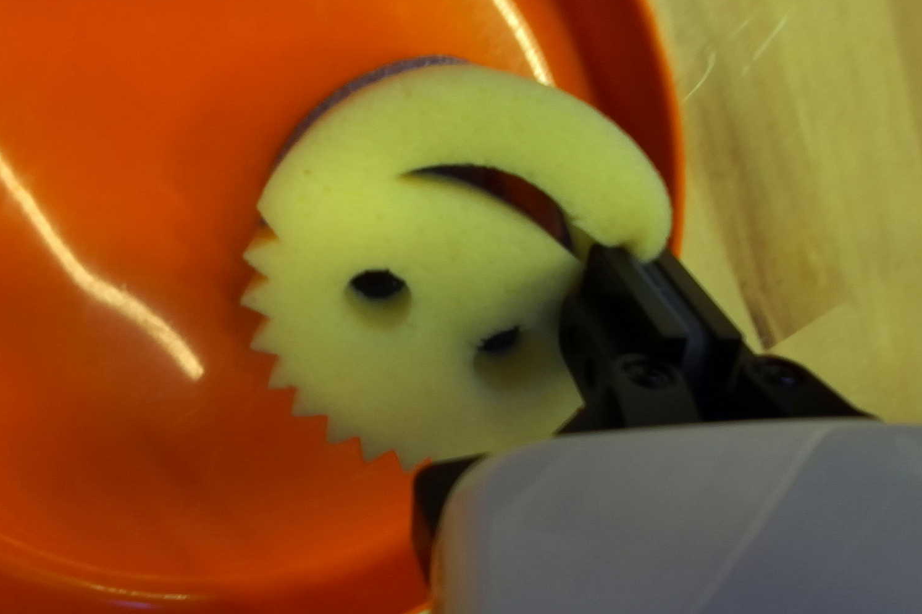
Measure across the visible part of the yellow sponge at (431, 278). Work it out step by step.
True size ≈ 9.8 cm
Edges: (347, 439), (536, 81)
Size in pixels = sqrt((536 - 347)^2 + (439 - 81)^2) = 405 px
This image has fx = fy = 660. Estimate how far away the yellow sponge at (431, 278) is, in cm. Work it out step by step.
Depth = focal length * true size / size in pixels = 660 * 9.8 / 405 = 16.0 cm
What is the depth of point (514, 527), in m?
0.069
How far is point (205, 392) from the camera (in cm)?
20.0
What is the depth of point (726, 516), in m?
0.068
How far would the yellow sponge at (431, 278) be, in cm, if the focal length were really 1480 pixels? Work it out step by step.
Depth = focal length * true size / size in pixels = 1480 * 9.8 / 405 = 35.8 cm
